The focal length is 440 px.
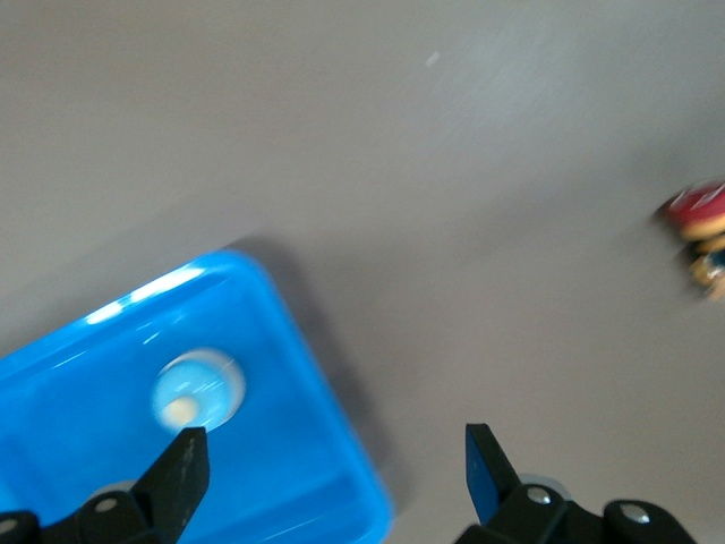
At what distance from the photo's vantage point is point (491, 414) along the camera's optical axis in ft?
1.14

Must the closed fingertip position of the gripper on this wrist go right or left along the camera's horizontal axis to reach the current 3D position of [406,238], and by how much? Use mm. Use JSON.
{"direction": "right", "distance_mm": 41}

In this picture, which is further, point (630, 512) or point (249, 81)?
point (249, 81)

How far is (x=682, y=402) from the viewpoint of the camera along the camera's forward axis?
33.9cm

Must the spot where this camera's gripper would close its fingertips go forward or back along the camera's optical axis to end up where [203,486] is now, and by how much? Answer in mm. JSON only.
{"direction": "back", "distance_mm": 19}

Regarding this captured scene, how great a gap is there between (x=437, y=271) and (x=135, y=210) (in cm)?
23.3

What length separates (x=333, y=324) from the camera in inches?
13.38

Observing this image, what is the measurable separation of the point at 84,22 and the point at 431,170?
268 mm

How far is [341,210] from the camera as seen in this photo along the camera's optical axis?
324mm

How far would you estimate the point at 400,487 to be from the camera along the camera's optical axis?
36.4cm

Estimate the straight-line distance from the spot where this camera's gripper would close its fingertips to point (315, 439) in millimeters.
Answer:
209

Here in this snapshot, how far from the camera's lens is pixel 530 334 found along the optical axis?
0.34 meters

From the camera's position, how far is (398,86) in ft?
1.01

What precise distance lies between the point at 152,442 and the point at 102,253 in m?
0.16

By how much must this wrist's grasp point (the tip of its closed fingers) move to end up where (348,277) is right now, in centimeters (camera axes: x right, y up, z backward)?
(-0.2, 5.7, -16.9)

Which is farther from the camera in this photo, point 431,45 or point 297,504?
point 297,504

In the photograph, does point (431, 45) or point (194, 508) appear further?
point (431, 45)

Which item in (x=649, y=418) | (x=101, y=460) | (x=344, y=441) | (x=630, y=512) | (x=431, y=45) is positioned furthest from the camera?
(x=101, y=460)

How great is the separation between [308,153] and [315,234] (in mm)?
59

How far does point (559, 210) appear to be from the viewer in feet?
1.04

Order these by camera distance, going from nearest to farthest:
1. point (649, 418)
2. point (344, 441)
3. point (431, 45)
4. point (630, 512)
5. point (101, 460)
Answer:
point (630, 512) < point (431, 45) < point (344, 441) < point (649, 418) < point (101, 460)

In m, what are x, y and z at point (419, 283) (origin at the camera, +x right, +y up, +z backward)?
(0.041, -0.008, -0.331)

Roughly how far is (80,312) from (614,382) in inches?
16.74

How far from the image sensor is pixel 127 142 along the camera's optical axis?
1.056 feet

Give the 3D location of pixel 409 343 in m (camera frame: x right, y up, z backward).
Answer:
(0.034, -0.054, -0.340)

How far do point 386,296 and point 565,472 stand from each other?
20.7cm

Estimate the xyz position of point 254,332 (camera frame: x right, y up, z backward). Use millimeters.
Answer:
(-86, -46, -342)
